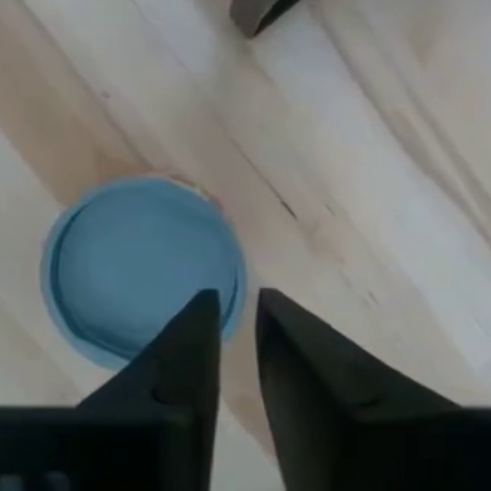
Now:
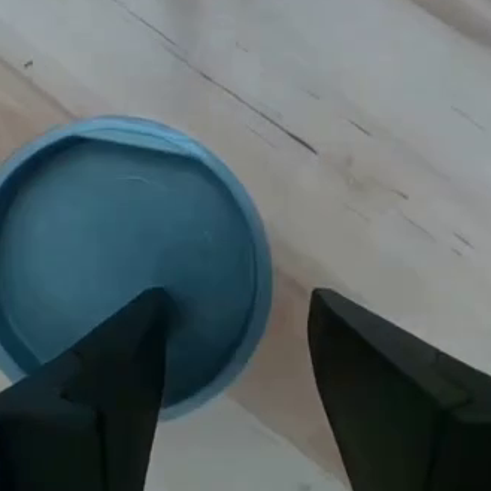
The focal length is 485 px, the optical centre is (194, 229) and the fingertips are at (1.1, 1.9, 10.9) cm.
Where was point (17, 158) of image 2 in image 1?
[98, 189]
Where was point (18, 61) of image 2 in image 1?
[99, 90]
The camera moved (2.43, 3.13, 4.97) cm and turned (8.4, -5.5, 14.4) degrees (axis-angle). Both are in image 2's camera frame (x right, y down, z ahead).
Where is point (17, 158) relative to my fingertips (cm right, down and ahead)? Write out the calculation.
In image 1: (98, 189)
Lens distortion: small
With the camera's turn undone = (98, 189) rotated by (-8.4, 5.5, -14.4) degrees = (147, 279)
Parallax in x = 147 − 17 = 130 px
Pixels from centre = 147 − 194 = -47 px
Depth = (focal length × move right − pixels from centre × move ahead) ÷ parallax = (485 × 2.43 − (-47) × 4.97) ÷ 130 = (1178.55 − (-233.59)) ÷ 130 = 1412.14 ÷ 130 = 10.9 cm
Right of the camera = (x − centre x) × depth ÷ focal length = (17 − 194) × 10.9 ÷ 485 = -4.0 cm
Down from the camera = (y − centre y) × depth ÷ focal length = (158 − 229) × 10.9 ÷ 485 = -1.6 cm
Offset = (right, down, depth) − fingertips = (-4.0, -1.6, 10.9) − (1.1, 1.9, 10.9) = (-5.1, -3.5, 0.0) cm
Between the fingers? no
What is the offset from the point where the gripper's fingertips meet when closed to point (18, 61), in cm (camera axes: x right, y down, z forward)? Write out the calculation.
In image 1: (99, 90)
Lens distortion: small
With the camera's turn undone = (99, 90) rotated by (-8.4, 5.5, -14.4) degrees = (127, 186)
Parallax in y = 186 − 61 = 125 px
Pixels from centre = 186 − 229 = -43 px
Depth = (focal length × move down − pixels from centre × move ahead) ÷ parallax = (485 × 3.13 − (-43) × 4.97) ÷ 125 = (1518.05 − (-213.71)) ÷ 125 = 1731.76 ÷ 125 = 13.9 cm
Right of the camera = (x − centre x) × depth ÷ focal length = (18 − 194) × 13.9 ÷ 485 = -5.0 cm
Down from the camera = (y − centre y) × depth ÷ focal length = (61 − 229) × 13.9 ÷ 485 = -4.8 cm
Offset = (right, down, depth) − fingertips = (-5.0, -4.8, 13.9) − (1.1, 1.9, 10.9) = (-6.1, -6.7, 3.0) cm
Between the fingers? no
